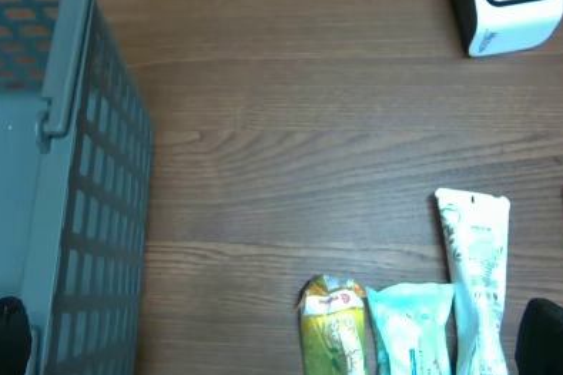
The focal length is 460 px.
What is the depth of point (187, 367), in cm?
45.3
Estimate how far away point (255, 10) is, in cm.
56.0
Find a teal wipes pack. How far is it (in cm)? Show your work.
Position in the image: (411, 307)
Opposite edges: (376, 351), (446, 349)
Size in the image = sqrt((446 - 376)**2 + (351 - 349)**2) = 70 px
Physical size ~ 6.2 cm
Depth = focal length * physical size / size in the image = 460 * 6.2 / 70 = 40.7 cm
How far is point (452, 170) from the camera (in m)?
0.489
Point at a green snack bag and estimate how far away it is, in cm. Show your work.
Position in the image: (331, 304)
Opposite edges: (302, 350), (363, 344)
Size in the image = sqrt((363 - 302)**2 + (350 - 344)**2) = 61 px
Physical size ~ 5.8 cm
Depth = focal length * physical size / size in the image = 460 * 5.8 / 61 = 43.7 cm
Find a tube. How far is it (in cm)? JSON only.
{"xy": [473, 211], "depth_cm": 45.3}
